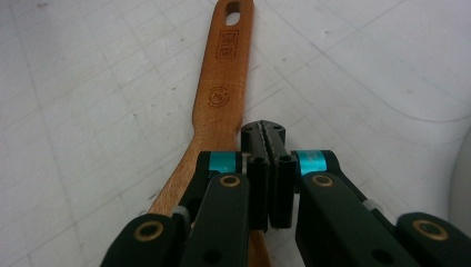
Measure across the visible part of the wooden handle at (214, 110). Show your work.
Actual span ≈ 2.4 cm
Endpoints: (194, 104), (243, 120)
Span in the image = sqrt((243 - 194)^2 + (120 - 104)^2) = 52 px
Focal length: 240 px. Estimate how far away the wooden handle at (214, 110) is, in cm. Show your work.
Depth = focal length * actual span / span in the image = 240 * 2.4 / 52 = 11.1 cm
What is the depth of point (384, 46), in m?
0.123
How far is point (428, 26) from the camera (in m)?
0.124
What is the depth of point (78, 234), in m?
0.110
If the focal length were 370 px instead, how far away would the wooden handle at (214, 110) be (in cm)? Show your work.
Depth = focal length * actual span / span in the image = 370 * 2.4 / 52 = 17.1 cm
